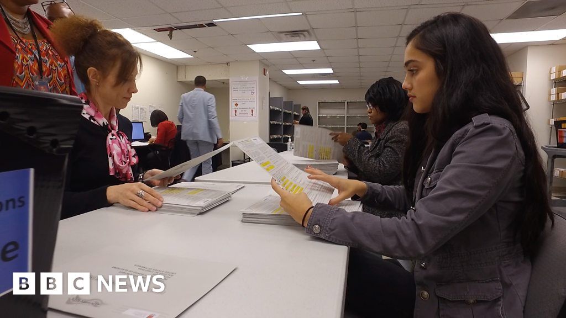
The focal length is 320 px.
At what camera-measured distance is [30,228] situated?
0.93 ft

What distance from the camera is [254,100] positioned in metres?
6.81

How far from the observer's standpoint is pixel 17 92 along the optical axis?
0.26 metres

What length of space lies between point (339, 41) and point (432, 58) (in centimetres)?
481

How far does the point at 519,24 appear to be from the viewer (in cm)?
438

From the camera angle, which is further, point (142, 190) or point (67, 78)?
point (67, 78)

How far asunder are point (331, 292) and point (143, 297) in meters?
0.29

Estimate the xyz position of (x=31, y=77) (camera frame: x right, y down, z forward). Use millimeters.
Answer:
(-890, -288, 1140)

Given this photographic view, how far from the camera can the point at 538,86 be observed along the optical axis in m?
5.52

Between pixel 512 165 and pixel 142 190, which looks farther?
pixel 142 190

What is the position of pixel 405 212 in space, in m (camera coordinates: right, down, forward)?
(0.46, 0.20, 1.21)

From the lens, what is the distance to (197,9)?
3914 millimetres

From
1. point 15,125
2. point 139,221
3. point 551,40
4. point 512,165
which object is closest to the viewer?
point 15,125

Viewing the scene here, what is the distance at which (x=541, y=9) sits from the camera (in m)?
3.87

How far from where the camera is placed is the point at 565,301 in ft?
1.87

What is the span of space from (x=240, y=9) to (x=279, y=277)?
395 centimetres

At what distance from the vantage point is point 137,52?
4.13 feet

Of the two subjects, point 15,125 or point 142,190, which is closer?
point 15,125

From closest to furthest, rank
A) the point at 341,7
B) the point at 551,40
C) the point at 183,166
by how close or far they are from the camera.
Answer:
the point at 183,166 → the point at 341,7 → the point at 551,40

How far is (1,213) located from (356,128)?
1081 cm

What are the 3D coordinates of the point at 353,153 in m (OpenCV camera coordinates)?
(0.37, -0.03, 1.70)

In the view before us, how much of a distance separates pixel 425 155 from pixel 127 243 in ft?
2.66

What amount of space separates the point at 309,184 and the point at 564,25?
5.44 m
